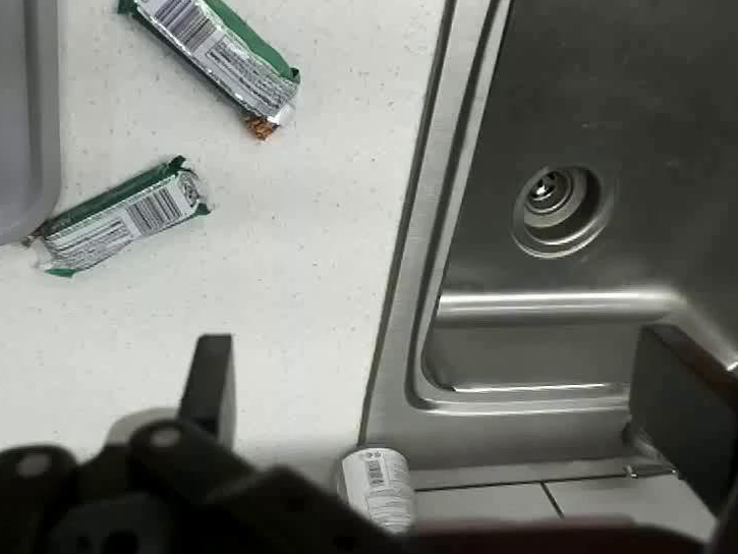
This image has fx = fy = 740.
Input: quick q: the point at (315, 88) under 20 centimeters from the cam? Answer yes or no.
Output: no
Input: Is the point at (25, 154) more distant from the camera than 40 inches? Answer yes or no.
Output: no
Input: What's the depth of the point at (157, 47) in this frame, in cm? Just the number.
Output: 46.5
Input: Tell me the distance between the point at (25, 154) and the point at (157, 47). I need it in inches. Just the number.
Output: 4.5
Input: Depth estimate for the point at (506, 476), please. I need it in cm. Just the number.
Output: 79.9
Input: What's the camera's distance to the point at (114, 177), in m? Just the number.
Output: 0.505
